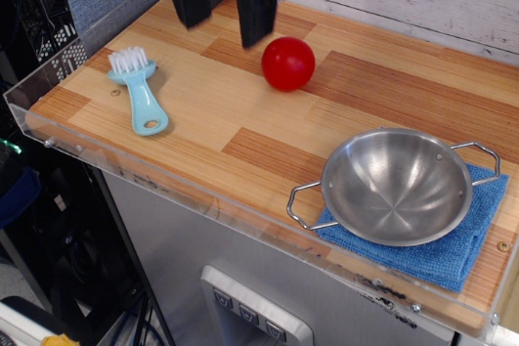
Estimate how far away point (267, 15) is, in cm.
41.2
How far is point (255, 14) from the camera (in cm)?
38.7
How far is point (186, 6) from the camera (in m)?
0.425
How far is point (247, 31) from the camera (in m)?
0.399
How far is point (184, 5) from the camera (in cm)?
42.3
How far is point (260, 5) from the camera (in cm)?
38.6
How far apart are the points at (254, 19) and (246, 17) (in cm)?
0.6
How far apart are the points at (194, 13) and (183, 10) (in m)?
0.011
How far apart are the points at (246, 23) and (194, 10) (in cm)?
6.0
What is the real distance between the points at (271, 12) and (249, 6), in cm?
2.8
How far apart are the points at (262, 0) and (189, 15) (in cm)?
7.3
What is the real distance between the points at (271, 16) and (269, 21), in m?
0.005
